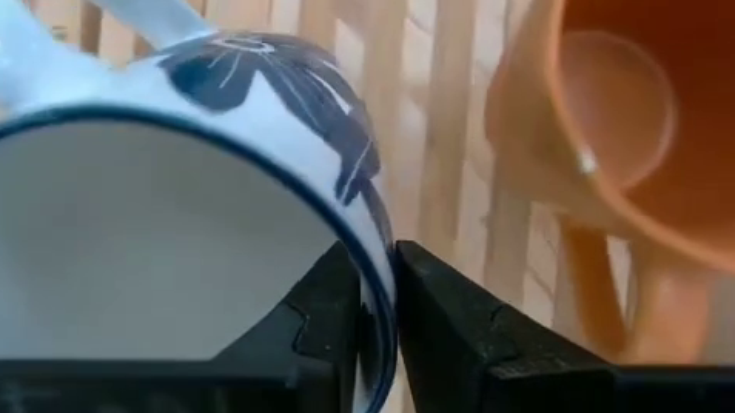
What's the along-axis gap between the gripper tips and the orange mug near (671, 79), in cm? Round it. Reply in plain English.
The orange mug near (671, 79): 9 centimetres.

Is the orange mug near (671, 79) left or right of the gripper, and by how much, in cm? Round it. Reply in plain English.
12 centimetres to the right, more or less.

